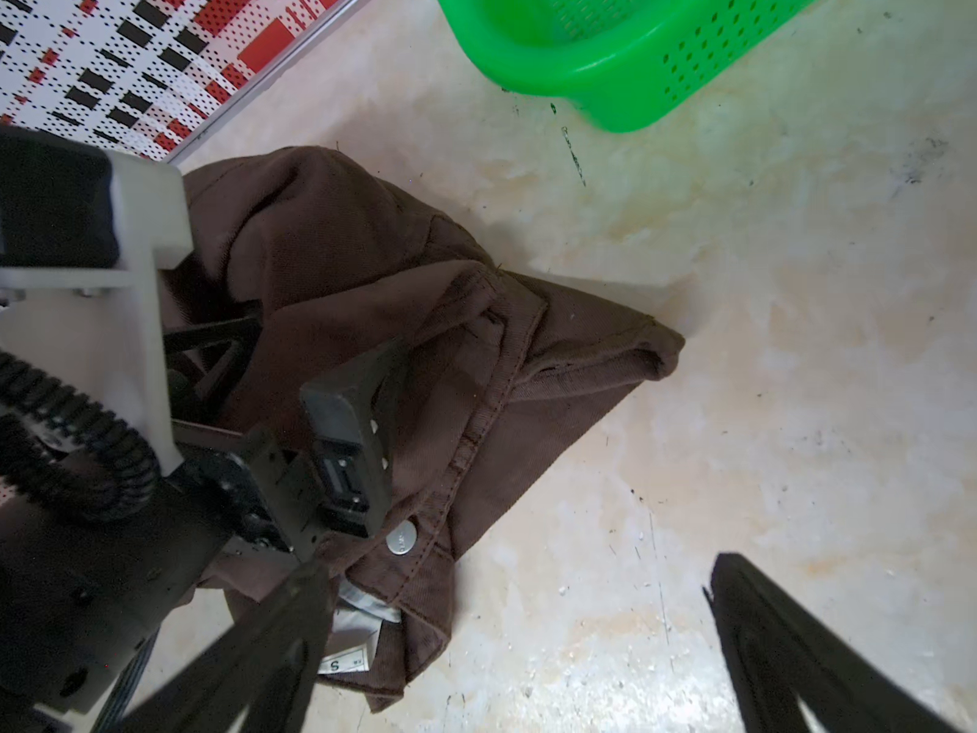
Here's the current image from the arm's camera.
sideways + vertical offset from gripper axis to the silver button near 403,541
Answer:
Shift 65 mm left and 100 mm down.
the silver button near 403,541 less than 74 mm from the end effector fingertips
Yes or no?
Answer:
no
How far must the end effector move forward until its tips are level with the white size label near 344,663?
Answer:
73 mm or so.
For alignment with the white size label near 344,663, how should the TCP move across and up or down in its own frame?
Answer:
Shift 99 mm left and 158 mm down.
